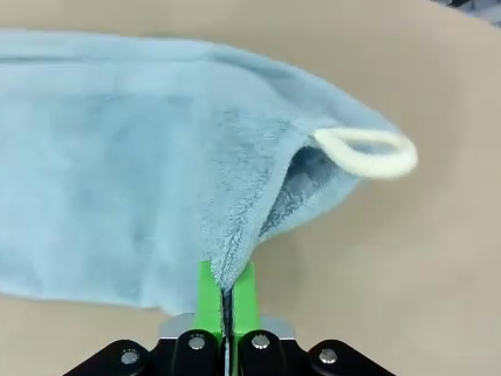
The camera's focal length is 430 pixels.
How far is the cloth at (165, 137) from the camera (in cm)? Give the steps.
Physical size ≈ 18.4 cm
Edge pixels: (154, 307), (172, 40)
Apparent size = √((172 − 154)² + (307 − 40)²) = 268 px
Depth = focal length × physical size ÷ apparent size = 430 × 18.4 ÷ 268 = 29.5 cm
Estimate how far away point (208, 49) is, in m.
0.264
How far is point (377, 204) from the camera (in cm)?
30.0
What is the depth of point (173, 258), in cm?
28.7
